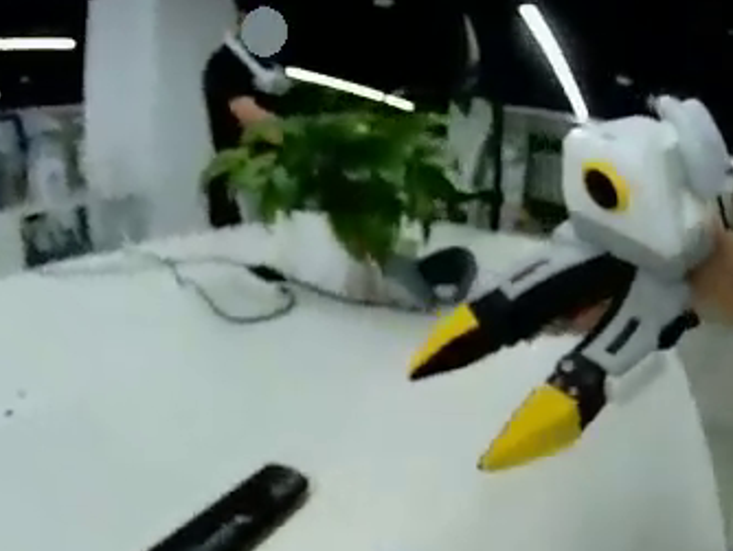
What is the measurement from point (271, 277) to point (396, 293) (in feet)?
0.75

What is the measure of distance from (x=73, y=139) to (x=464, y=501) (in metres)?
4.32

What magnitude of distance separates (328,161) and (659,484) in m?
0.57

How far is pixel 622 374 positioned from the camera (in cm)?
18.5

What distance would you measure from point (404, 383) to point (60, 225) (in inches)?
129.68

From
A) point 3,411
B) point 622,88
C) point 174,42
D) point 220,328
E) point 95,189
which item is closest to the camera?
point 3,411

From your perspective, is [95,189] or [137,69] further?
[95,189]

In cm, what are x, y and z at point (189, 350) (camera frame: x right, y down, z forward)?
(-20.4, 8.4, 50.5)

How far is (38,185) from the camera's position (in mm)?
3007

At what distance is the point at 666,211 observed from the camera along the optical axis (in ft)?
0.60

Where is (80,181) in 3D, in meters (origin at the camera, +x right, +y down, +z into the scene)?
(-2.341, -0.893, 3.324)

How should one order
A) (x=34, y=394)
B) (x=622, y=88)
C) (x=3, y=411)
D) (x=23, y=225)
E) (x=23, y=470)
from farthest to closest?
(x=622, y=88), (x=23, y=225), (x=34, y=394), (x=3, y=411), (x=23, y=470)

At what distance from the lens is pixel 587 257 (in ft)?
0.78

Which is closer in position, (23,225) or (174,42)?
(23,225)

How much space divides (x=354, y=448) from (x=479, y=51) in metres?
1.92

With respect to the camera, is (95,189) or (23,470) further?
(95,189)

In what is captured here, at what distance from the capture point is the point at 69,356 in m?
0.46

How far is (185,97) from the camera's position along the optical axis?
9.388ft

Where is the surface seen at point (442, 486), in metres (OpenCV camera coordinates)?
(0.060, 0.152, 0.315)

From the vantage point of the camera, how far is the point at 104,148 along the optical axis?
3.03m

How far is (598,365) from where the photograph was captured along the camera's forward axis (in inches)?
7.62

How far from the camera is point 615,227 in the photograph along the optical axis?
0.21 m

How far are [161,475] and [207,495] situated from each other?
4.3 centimetres
